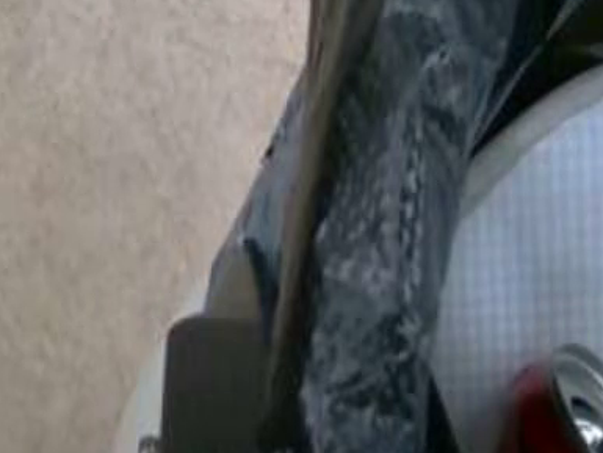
Q: Given 250 mm, is the spot at pixel <143, 90> nearer the camera than that?
A: No.
Q: Estimate the distance that separates the can near <592, 449> and the spot at pixel <143, 90>. Report lengths in millimeters.
A: 456
Q: please estimate depth for the can near <592, 449>
Report lengths in millimeters.
A: 183
Q: How long would a straight line from the spot at pixel <501, 420> to the spot at pixel <80, 32> be? Report lengths in millimeters.
A: 454
Q: 290 mm: is the spot at pixel <121, 177> farther than that from the camera?
A: Yes.
